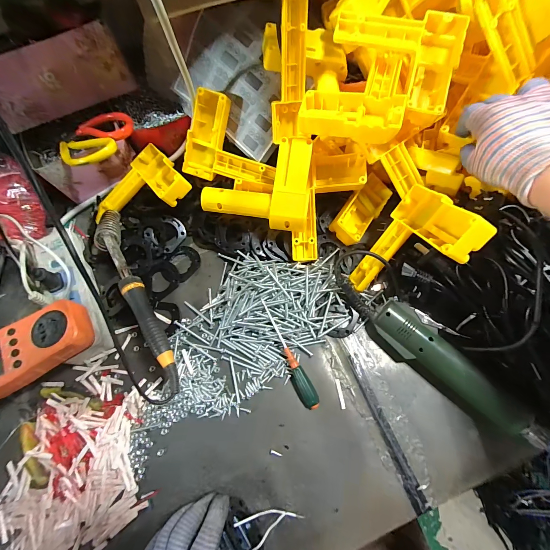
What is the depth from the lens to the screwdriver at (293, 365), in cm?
33.7
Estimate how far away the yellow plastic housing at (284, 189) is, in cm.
36.8
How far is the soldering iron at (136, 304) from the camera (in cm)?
32.5
